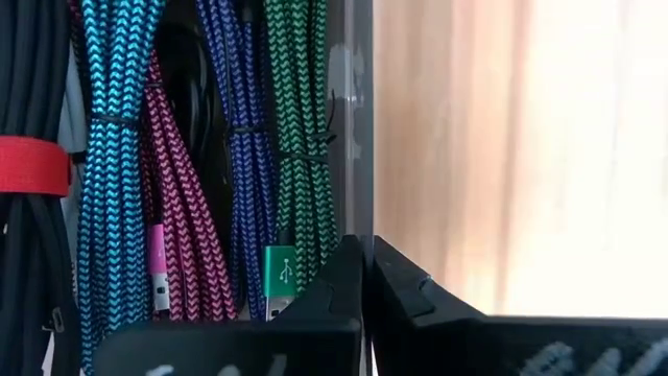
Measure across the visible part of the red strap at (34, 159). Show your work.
Real span ≈ 1.6 cm
Edges: (32, 193), (36, 138)
Span in pixels = √((36 − 32)² + (193 − 138)²) = 55 px
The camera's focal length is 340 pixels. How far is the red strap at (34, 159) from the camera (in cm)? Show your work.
Depth = focal length × real span / span in pixels = 340 × 1.6 / 55 = 9.9 cm
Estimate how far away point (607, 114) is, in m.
0.129
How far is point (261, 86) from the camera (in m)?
0.118
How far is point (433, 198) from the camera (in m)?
0.140
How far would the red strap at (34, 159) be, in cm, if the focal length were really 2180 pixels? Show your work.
Depth = focal length × real span / span in pixels = 2180 × 1.6 / 55 = 63.4 cm
